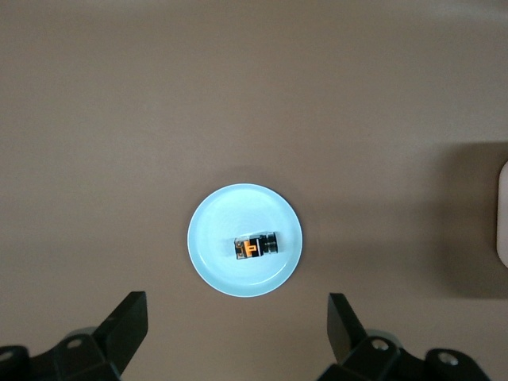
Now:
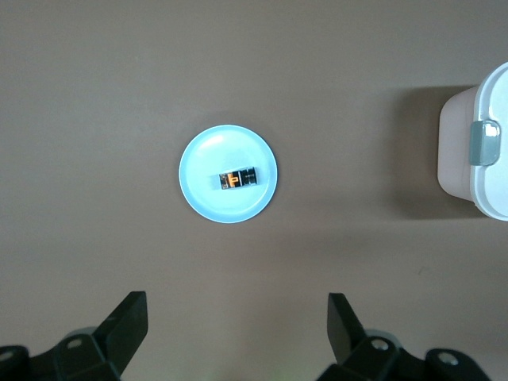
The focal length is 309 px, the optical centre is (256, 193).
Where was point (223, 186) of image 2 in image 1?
[238, 256]
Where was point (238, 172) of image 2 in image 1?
[256, 240]
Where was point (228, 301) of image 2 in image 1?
out of view
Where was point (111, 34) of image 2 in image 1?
[118, 79]
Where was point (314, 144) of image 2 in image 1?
[346, 206]
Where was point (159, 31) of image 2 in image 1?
[172, 76]
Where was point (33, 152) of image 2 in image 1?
[26, 206]
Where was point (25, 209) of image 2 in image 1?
[13, 271]
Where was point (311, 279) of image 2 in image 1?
hidden
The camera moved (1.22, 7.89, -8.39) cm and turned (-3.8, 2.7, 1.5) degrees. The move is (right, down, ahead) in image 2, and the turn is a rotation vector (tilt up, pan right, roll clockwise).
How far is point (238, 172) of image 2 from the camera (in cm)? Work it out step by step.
In image 1: (256, 240)
Lens distortion: small
Corrected for the turn = (256, 240) rotated by (3.8, -2.7, -1.5) degrees = (242, 219)
Parallax in y = 219 - 172 = 47 px
Pixels from centre = 219 - 193 = 26 px
Depth = (focal length * move down - pixels from centre * move ahead) / parallax = (309 * 7.89 - 26 * (-8.39)) / 47 = (2438.01 - (-218.14)) / 47 = 2656.15 / 47 = 56.5 cm
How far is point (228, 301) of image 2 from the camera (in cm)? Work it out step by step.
In image 1: out of view, so can't triangulate
Estimated depth ~ 63.0 cm
